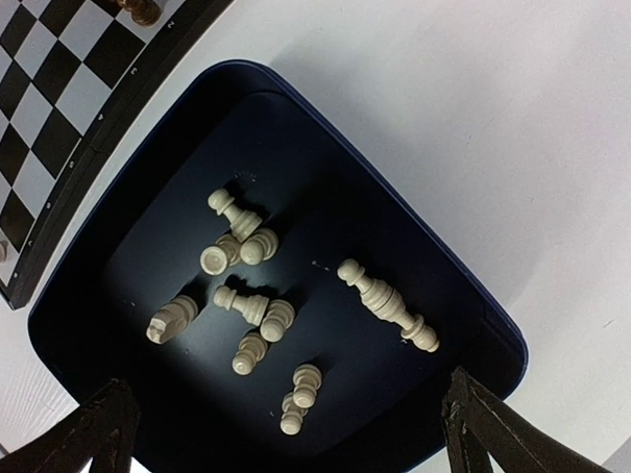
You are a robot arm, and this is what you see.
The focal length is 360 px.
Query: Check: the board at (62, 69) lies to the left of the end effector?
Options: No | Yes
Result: Yes
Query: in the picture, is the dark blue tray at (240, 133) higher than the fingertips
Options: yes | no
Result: yes
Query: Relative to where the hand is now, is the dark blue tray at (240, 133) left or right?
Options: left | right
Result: left
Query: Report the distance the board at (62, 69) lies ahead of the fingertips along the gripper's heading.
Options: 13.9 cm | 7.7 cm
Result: 13.9 cm
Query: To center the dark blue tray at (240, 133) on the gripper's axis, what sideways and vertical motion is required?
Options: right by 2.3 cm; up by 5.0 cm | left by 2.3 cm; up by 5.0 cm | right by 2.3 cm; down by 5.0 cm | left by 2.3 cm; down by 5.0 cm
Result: left by 2.3 cm; up by 5.0 cm
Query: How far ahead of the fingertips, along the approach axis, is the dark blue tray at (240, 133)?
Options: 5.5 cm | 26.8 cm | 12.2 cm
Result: 12.2 cm
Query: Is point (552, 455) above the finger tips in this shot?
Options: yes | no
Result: no
